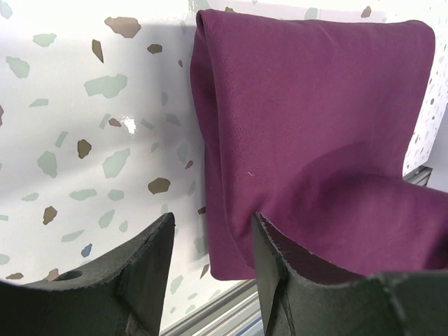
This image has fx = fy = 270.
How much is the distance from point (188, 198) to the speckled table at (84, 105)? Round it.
11 centimeters.
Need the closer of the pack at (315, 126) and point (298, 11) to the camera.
The pack at (315, 126).
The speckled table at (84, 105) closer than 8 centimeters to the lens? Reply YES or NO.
NO.
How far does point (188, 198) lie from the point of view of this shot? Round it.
24 centimeters.
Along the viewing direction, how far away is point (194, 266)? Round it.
28 centimeters.
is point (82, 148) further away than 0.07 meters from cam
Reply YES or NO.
YES.
